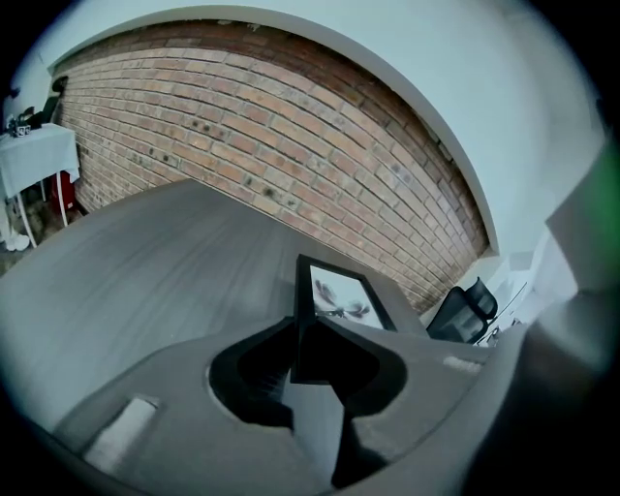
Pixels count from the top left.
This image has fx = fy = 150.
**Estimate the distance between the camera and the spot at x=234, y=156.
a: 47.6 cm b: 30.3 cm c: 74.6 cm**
a

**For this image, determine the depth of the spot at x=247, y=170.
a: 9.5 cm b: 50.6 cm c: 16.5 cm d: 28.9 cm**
b

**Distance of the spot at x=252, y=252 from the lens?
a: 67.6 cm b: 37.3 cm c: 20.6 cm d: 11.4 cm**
b

